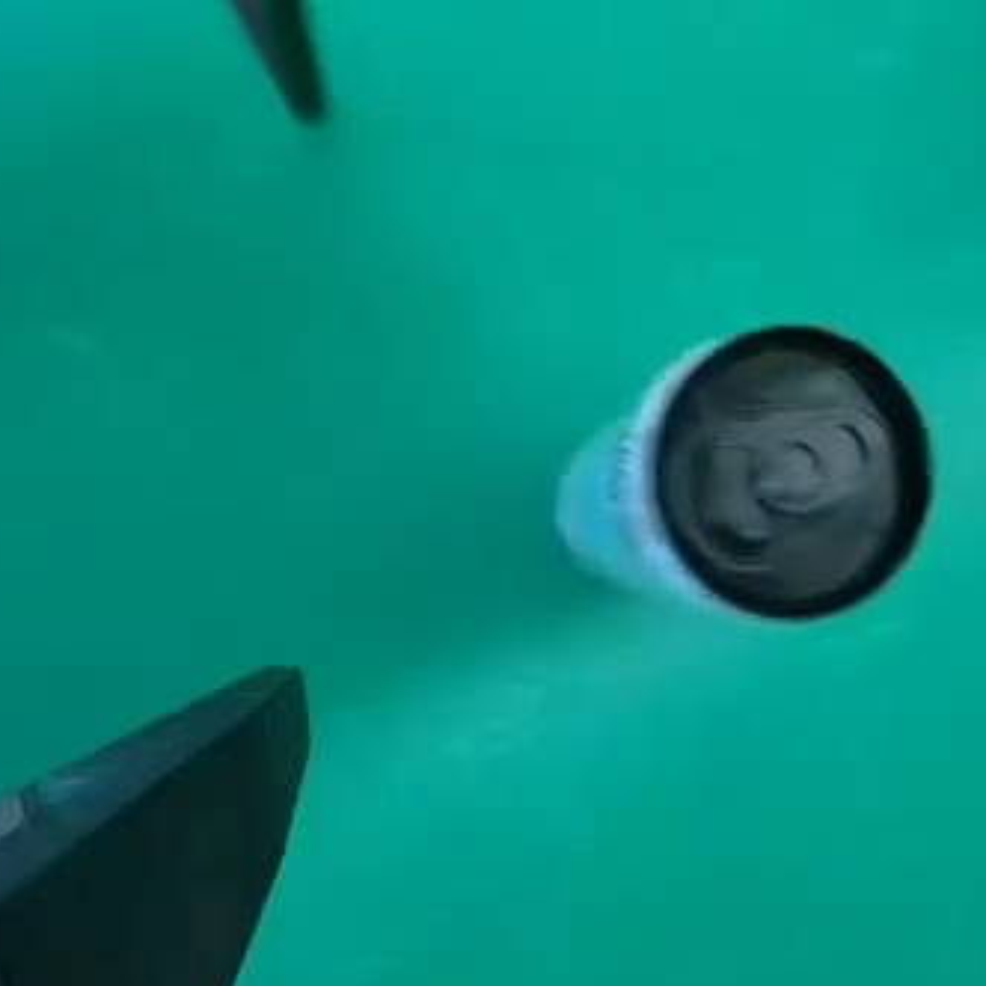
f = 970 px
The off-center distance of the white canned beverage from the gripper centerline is 2 cm to the right.
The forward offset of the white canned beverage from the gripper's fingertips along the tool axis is 8 cm.
